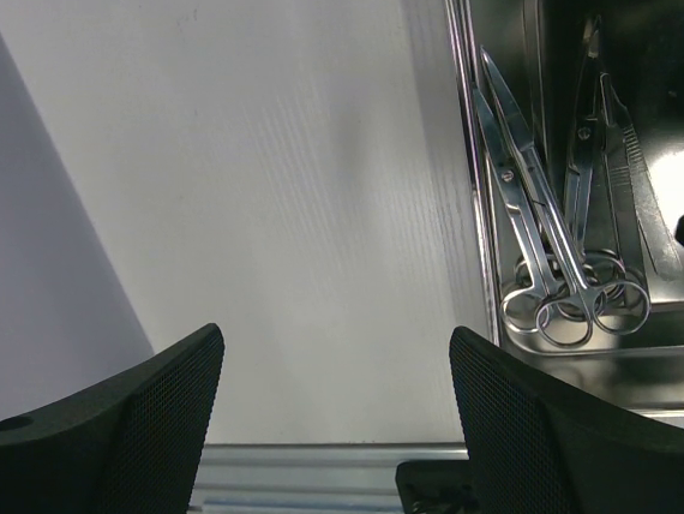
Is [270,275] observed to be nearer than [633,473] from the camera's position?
No

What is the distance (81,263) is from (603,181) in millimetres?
331

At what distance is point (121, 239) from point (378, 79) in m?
0.199

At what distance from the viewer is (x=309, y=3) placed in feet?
0.736

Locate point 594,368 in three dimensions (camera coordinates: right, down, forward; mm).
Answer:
(145, 64, 266)

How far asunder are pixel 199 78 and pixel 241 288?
129mm

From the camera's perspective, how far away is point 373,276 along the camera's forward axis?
27.9 cm

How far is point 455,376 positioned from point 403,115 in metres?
0.143

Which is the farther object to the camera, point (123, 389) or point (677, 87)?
point (677, 87)

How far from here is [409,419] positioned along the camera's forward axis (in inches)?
12.59

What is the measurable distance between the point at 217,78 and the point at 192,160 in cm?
5.0

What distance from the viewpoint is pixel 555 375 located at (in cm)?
27.6

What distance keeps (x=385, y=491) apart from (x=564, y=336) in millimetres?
189

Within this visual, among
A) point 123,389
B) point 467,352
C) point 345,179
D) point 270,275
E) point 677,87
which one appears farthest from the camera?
point 270,275

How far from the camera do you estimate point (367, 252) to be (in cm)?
27.3

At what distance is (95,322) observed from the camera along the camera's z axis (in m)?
0.352

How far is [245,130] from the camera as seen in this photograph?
259 millimetres

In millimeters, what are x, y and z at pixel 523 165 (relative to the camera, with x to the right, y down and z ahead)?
(87, -44, 226)

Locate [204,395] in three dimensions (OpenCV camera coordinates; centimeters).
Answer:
(-3.8, 3.8, 12.8)

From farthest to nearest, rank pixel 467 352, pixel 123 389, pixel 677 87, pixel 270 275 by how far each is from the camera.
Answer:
pixel 270 275, pixel 677 87, pixel 467 352, pixel 123 389

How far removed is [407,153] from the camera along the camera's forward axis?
0.799 feet

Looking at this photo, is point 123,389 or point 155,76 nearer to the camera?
point 123,389

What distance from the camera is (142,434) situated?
87mm
